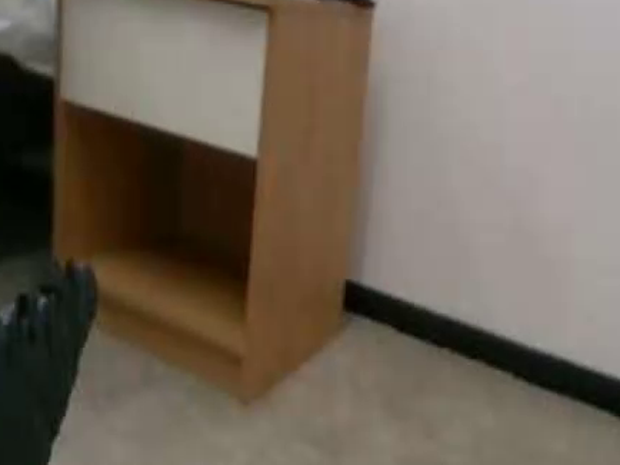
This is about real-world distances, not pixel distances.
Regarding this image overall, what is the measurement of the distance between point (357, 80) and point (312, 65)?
159 mm

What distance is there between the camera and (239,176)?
4.275ft

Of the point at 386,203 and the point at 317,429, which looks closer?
the point at 317,429

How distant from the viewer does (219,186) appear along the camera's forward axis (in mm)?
1322

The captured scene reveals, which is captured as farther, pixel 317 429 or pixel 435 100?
pixel 435 100

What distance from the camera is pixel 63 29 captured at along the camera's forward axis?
1050mm

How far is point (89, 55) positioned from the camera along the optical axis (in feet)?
3.387

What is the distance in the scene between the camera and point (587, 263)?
3.674ft

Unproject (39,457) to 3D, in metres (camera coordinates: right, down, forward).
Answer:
(-0.039, 0.025, 0.101)

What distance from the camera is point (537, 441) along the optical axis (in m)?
1.025

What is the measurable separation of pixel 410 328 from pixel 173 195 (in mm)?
487

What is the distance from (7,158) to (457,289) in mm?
821

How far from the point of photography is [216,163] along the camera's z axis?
132.2 cm

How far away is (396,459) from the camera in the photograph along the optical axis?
3.062 ft

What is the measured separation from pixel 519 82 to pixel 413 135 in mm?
192

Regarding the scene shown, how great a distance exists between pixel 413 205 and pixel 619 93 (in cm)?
36.2

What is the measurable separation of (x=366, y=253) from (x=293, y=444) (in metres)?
0.431

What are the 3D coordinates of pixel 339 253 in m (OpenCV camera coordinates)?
(0.050, 0.029, 1.195)

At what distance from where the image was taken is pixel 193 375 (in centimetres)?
104.2

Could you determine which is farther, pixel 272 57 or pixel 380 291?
pixel 380 291

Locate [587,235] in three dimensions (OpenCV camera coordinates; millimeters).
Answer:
(449, 4, 1116)
